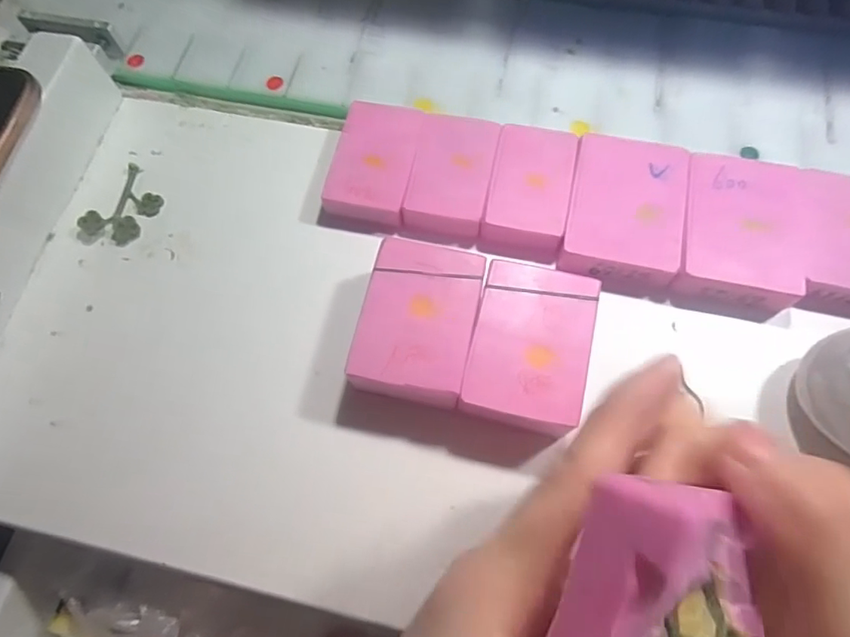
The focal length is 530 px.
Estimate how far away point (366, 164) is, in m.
0.29
